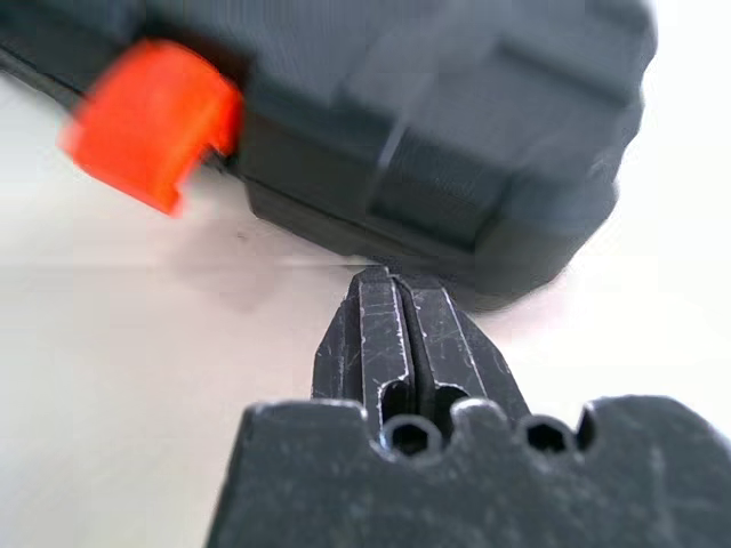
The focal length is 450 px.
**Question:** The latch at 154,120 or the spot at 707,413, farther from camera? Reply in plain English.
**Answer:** The spot at 707,413 lies farther out.

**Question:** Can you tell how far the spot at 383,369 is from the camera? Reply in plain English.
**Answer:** 2.5 in.

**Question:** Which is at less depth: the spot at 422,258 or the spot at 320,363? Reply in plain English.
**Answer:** The spot at 320,363 is nearer the lens.

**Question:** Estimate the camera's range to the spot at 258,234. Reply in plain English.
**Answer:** Approximately 6.2 in.

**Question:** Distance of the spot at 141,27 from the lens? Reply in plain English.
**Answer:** About 4.5 in from the camera.

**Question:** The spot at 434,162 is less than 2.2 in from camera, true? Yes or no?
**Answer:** No

